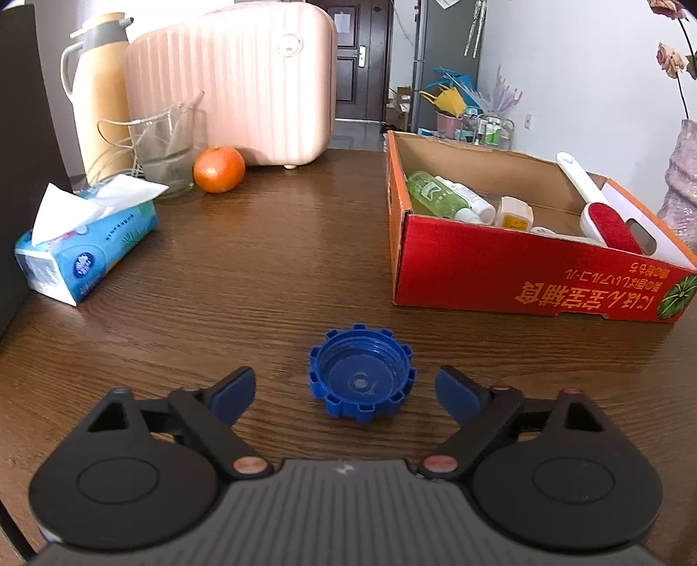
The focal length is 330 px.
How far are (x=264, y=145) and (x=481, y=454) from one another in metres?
0.42

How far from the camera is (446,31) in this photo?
201.4 centimetres

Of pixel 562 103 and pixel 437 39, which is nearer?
pixel 562 103

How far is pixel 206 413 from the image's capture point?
7.8cm

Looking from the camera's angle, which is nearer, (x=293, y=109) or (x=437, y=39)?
(x=293, y=109)

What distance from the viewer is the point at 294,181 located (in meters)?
0.39

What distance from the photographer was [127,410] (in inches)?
2.76

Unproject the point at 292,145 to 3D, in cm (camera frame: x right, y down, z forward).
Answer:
(-7.0, -19.0, 39.2)

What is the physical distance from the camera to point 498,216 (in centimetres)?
27.4

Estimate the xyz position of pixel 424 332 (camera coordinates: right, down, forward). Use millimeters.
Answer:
(50, 27, 206)

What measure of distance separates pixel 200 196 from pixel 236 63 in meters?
0.18

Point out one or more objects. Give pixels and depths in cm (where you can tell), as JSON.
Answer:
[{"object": "red cardboard box", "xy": [522, 283], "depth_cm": 19.6}, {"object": "wooden table", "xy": [261, 270], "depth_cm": 25.0}, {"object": "pink suitcase", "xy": [244, 87], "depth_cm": 33.7}, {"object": "red lint brush", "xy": [610, 227], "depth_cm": 24.6}, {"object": "yellow thermos", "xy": [96, 96]}, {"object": "green bottle", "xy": [435, 193], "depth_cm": 31.0}]

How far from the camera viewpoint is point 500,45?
65.39 inches

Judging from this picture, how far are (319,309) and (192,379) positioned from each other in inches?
3.75

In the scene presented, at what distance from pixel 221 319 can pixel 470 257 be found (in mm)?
166

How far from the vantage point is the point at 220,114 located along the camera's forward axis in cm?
36.0

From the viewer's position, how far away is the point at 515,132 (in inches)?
63.74

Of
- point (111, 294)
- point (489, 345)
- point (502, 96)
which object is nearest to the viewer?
point (489, 345)
